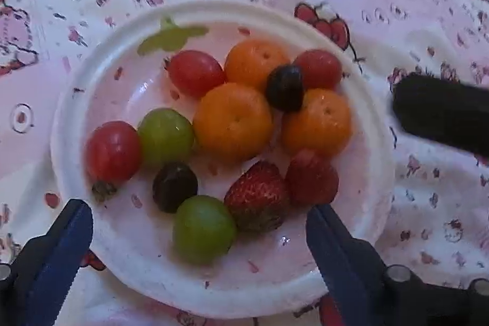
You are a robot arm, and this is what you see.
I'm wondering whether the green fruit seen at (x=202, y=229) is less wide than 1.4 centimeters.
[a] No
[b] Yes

[a] No

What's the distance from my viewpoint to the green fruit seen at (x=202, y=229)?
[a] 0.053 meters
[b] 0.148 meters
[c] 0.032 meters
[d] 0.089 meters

[b] 0.148 meters

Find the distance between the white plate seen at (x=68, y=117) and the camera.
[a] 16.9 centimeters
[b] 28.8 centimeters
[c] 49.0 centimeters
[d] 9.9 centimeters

[a] 16.9 centimeters

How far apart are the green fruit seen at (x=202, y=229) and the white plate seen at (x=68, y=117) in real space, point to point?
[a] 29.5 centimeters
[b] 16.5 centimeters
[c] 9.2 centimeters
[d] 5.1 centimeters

[c] 9.2 centimeters

